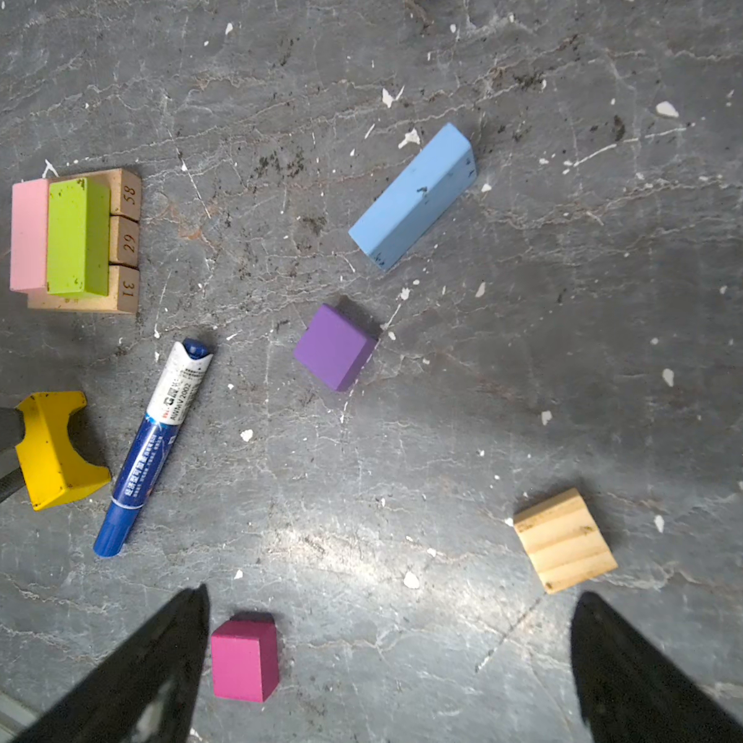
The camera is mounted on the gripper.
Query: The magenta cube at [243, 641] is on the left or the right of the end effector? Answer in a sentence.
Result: Compared with the jaws, the magenta cube at [243, 641] is off to the left.
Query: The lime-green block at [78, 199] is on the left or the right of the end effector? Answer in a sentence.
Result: Compared with the jaws, the lime-green block at [78, 199] is off to the left.
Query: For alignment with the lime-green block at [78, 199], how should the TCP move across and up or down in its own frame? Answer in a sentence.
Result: To line the gripper up with the lime-green block at [78, 199] in its own frame, it should move 171 mm left and 65 mm up.
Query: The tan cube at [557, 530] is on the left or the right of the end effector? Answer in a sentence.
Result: Compared with the jaws, the tan cube at [557, 530] is off to the right.
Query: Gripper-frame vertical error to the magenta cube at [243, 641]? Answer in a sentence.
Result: The up/down move of the end effector in its own frame that lines it up with the magenta cube at [243, 641] is 121 mm down.
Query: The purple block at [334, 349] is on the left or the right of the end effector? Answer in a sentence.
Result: Compared with the jaws, the purple block at [334, 349] is off to the left.
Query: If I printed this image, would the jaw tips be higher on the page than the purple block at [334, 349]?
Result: No.
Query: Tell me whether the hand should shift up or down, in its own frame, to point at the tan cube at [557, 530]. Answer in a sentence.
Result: For pointing at the tan cube at [557, 530], the required vertical shift in the end effector's frame is down.
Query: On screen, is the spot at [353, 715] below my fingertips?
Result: Yes.
